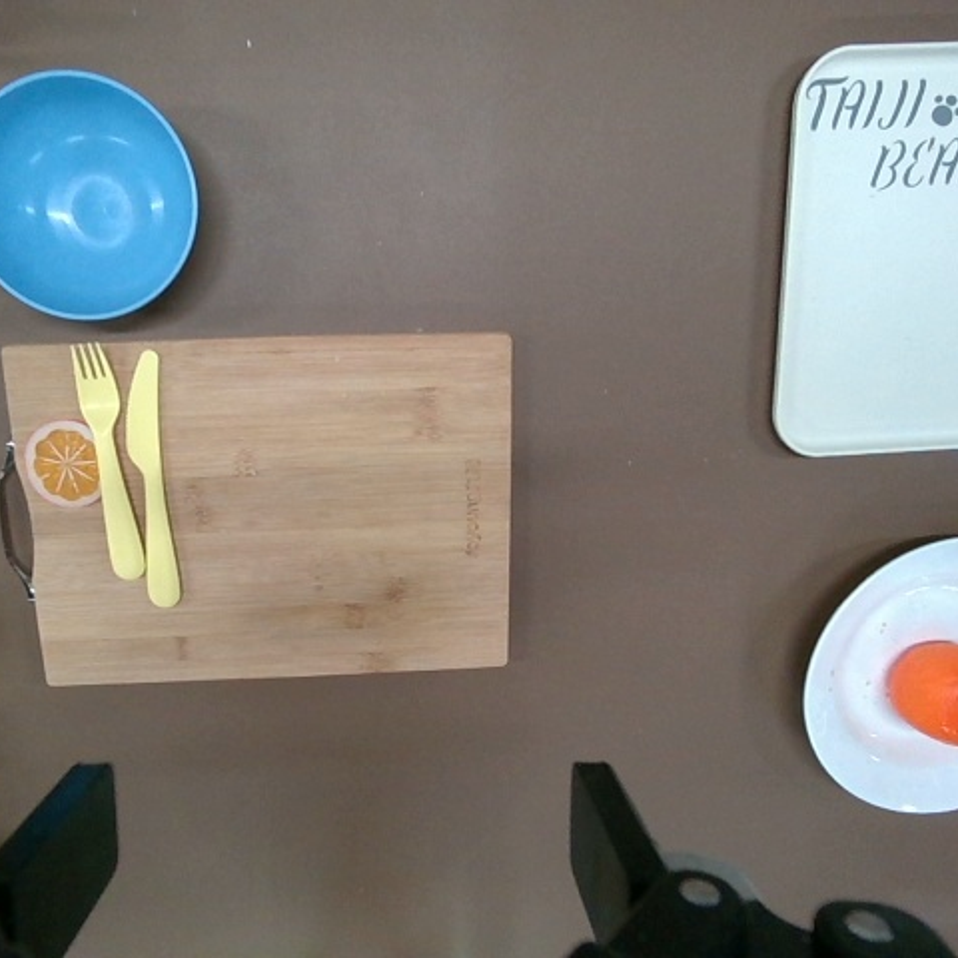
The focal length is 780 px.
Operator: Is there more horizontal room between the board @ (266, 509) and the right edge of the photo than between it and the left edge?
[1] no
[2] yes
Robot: 2
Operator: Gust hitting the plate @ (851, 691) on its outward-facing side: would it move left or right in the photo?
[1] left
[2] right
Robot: 1
